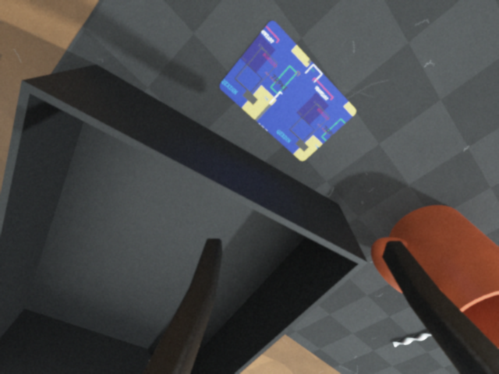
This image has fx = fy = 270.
how far forward must the claw go to be level with the card at column 287, row 93
Answer in millimeters.
112mm

For a student exercise: find the displacement, in the gripper frame, from the fingertips to the mug at column 451, row 262. Answer in millimeters.
117mm right, 61mm down, 56mm forward

Tell me if the tool tip is pointed at the spot at column 150, row 19 with no more than 50mm of miss.
No

Give the horizontal offset in the image from the fingertips to the bin at column 146, row 232. Answer in millimeters.
120mm left

Find the left/right offset of the spot at column 150, row 31 relative to the tips of the gripper. Answer in millimeters.
88mm left

left/right distance from the fingertips to the spot at column 149, row 27
Answer in millimeters.
88mm left

How far should the fingers shift up or down, in the wrist frame, to be in line with the card at column 287, row 93 in millimeters?
42mm up

How far must the end effector move forward until its tips are level with the bin at column 146, row 232 in millimeters?
108mm

